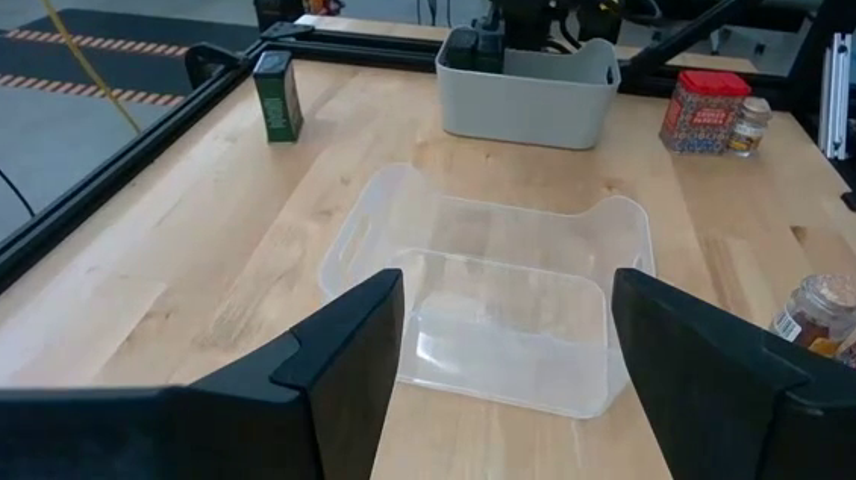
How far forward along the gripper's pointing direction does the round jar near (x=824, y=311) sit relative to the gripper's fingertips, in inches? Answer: 7.2
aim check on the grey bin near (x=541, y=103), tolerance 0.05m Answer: no
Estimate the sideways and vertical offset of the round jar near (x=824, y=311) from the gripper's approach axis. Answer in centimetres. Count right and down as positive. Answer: (22.9, 11.4)
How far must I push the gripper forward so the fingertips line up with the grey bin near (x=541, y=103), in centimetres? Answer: 42.1
